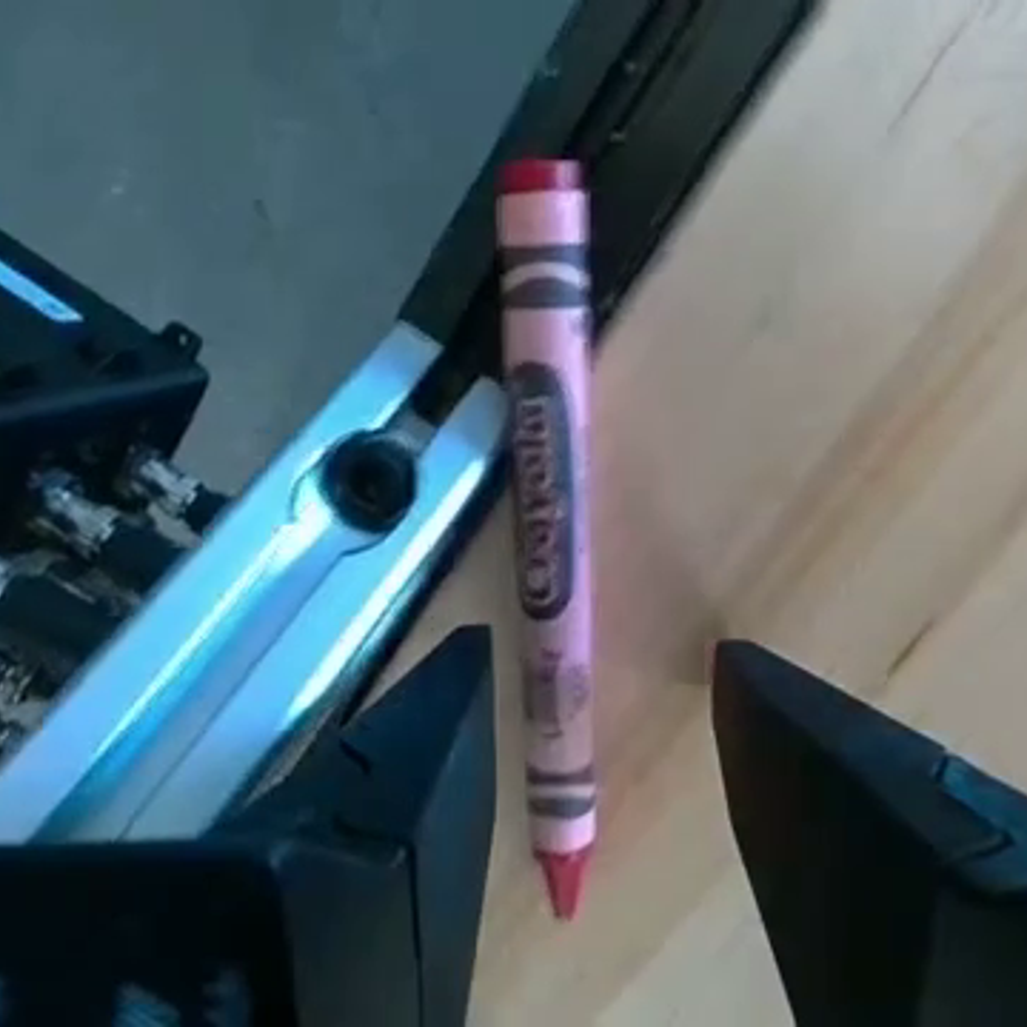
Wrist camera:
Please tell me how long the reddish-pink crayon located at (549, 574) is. 8.7 cm
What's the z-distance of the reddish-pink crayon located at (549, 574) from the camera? 9.9 cm
